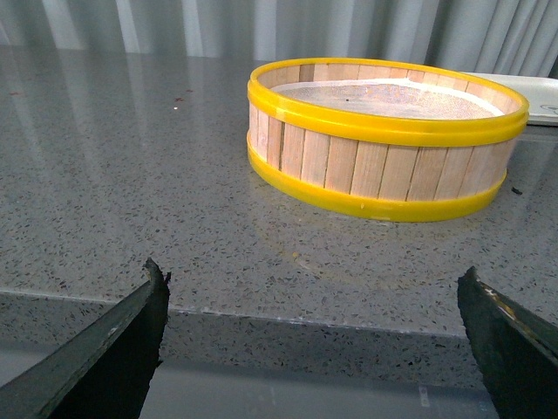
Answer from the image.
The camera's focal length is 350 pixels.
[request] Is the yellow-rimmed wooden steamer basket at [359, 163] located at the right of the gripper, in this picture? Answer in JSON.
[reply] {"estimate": true}
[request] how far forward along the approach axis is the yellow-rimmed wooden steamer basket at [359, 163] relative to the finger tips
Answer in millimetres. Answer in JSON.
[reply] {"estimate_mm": 125}
